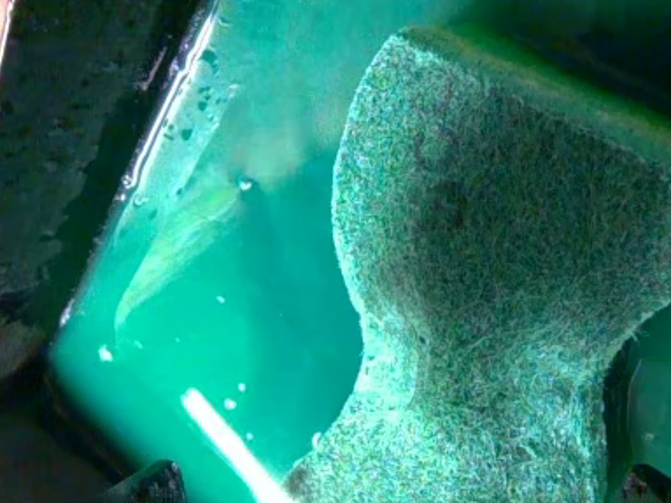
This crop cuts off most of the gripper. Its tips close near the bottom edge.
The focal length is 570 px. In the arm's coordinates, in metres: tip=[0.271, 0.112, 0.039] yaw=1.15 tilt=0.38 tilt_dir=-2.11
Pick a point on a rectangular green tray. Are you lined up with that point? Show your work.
Rectangular green tray: at (249, 240)
Where the gripper would land: (437, 422)
Gap right in the picture: about -0.062 m
Gap up in the picture: about 0.021 m
Picture right, in the arm's axes = (cos(yaw), sin(yaw)) = (cos(1.15), sin(1.15)) = (0.408, 0.913)
Picture up, in the arm's axes = (-sin(yaw), cos(yaw)) = (-0.913, 0.408)
Move = gap right * picture right + gap up * picture up = -0.062 * (0.408, 0.913) + 0.021 * (-0.913, 0.408) = (-0.044, -0.048) m
Target = tip + move = (0.271, 0.112) + (-0.044, -0.048) = (0.227, 0.064) m
Distance to move = sqrt((-0.044)^2 + (-0.048)^2) = 0.065 m
Lined up (within 0.02 m)? 0.065 >= 0.02, so no
